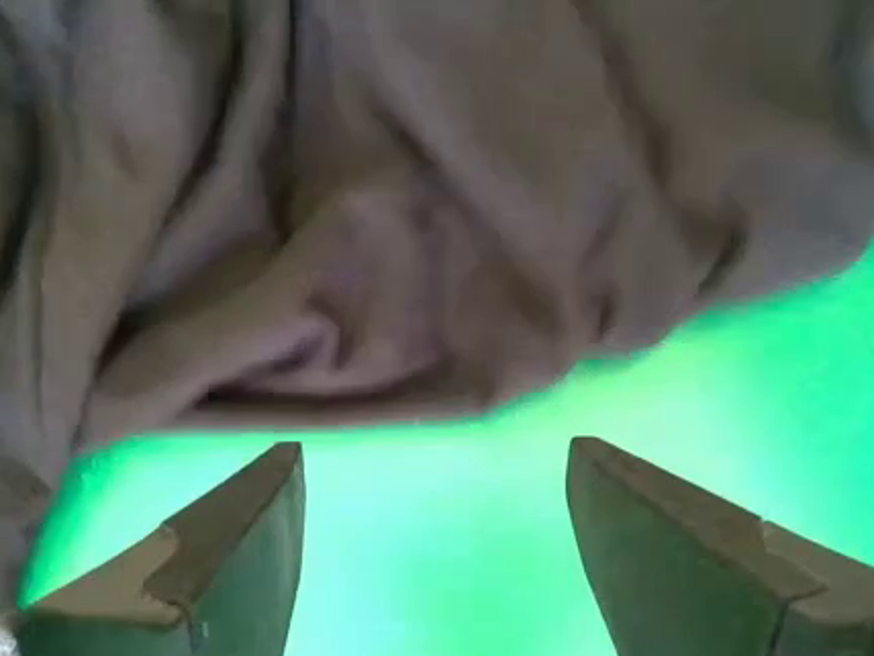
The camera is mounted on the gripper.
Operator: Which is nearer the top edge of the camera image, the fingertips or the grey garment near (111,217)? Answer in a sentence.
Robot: The grey garment near (111,217) is closer to the top edge than the fingertips.
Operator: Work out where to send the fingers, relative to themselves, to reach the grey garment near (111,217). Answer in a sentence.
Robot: From the current fingertip position, the grey garment is reached by moving 104 millimeters left, 23 millimeters up and 147 millimeters forward.
